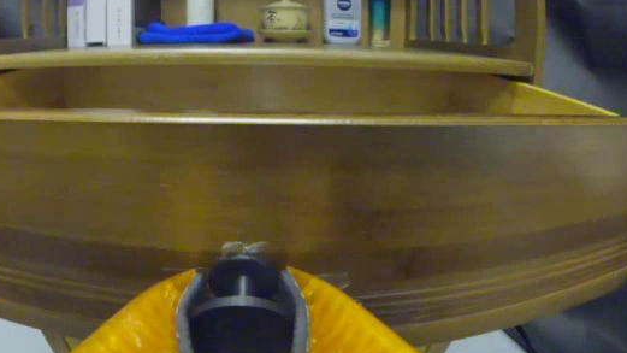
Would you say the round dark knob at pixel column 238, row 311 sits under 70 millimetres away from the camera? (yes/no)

No

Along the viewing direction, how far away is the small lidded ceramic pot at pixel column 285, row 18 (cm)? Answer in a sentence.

The distance between the lens and the small lidded ceramic pot at pixel column 285, row 18 is 52.4 centimetres.

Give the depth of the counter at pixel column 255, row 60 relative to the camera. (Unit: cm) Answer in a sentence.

Measured from the camera, the counter at pixel column 255, row 60 is 28.4 centimetres away.

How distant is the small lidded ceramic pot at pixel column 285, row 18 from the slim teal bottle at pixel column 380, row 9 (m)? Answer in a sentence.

The distance of the slim teal bottle at pixel column 380, row 9 from the small lidded ceramic pot at pixel column 285, row 18 is about 0.182 metres.

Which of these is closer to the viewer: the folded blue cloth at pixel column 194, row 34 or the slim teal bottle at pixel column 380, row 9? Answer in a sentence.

Depth-wise, of the folded blue cloth at pixel column 194, row 34 and the slim teal bottle at pixel column 380, row 9, the nearer is the folded blue cloth.

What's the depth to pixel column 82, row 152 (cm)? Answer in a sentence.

Relative to the camera, pixel column 82, row 152 sits at a depth of 12.3 centimetres.

